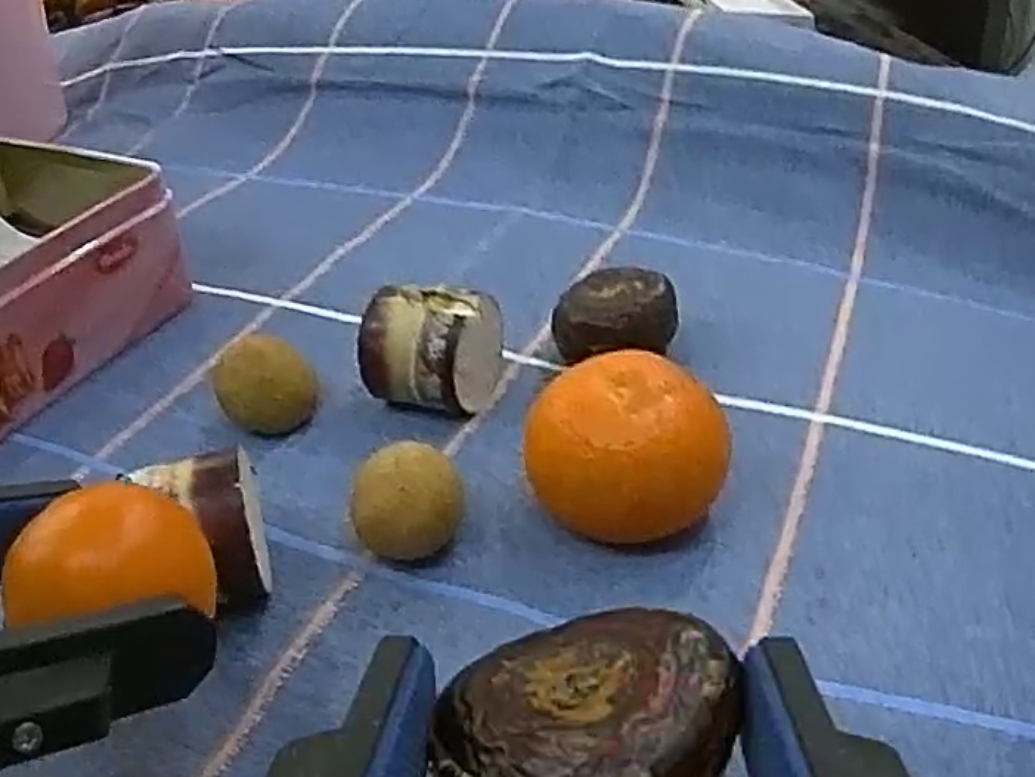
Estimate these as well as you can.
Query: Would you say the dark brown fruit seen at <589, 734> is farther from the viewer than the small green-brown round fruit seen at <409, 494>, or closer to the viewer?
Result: closer
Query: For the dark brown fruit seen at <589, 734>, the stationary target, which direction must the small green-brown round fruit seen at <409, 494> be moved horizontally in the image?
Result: right
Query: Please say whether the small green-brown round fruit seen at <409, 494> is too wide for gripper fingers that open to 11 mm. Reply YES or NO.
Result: YES
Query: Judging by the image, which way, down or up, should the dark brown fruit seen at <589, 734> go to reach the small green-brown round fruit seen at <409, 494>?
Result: up
